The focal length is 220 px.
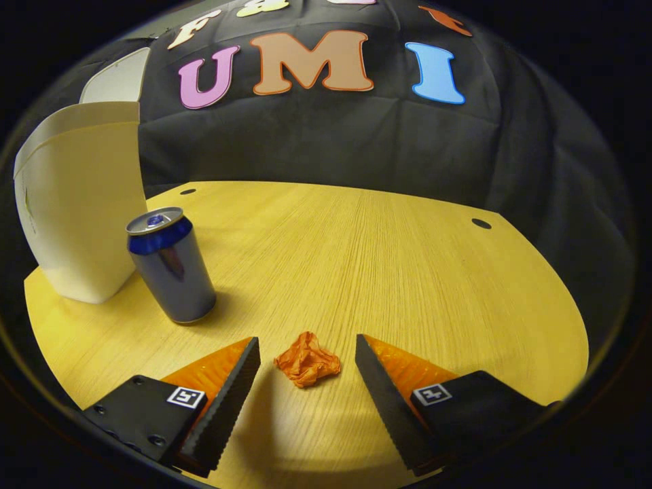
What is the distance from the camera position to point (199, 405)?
0.175 feet

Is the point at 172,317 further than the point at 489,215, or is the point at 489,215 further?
the point at 489,215

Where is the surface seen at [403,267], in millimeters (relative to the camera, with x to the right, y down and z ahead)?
(105, 33, 290)

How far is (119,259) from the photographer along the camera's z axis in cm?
20.6

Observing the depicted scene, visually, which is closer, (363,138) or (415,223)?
(415,223)

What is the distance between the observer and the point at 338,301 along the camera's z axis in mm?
226

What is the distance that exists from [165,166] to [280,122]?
0.479 meters

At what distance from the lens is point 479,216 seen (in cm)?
53.5

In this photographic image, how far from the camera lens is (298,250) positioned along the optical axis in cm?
31.5

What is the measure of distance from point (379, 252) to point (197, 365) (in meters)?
0.282

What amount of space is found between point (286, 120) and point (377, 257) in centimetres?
56.1

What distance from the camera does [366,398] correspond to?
127mm

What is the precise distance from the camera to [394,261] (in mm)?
303

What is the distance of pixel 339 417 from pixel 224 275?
8.63 inches

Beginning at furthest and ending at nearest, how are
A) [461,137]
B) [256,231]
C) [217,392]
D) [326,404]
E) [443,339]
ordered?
[461,137] → [256,231] → [443,339] → [326,404] → [217,392]

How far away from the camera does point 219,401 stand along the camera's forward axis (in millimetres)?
64

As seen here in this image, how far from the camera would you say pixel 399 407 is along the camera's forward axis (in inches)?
2.59

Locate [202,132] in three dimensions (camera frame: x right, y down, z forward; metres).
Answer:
(-0.423, -0.477, 0.617)

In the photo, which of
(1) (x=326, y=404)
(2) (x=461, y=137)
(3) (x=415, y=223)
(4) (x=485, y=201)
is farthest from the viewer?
(4) (x=485, y=201)

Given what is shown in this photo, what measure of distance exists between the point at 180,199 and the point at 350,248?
52.8cm

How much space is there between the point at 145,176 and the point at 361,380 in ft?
3.193

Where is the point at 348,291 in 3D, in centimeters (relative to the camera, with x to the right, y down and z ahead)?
(2.6, 5.8, 24.1)

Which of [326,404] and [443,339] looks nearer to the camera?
[326,404]
